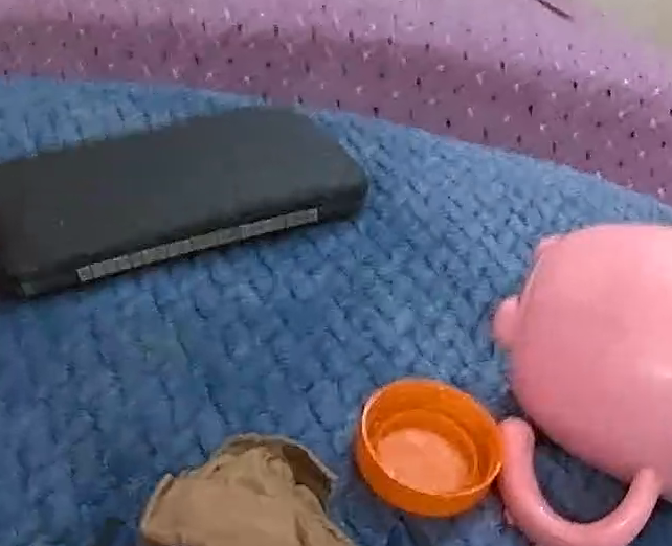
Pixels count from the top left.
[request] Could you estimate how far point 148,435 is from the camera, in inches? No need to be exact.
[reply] 7
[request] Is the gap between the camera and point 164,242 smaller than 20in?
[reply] Yes.
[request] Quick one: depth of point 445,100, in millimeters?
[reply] 840
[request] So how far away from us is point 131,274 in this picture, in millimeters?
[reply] 224
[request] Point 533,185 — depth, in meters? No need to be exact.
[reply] 0.31
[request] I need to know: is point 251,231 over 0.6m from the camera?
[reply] No.
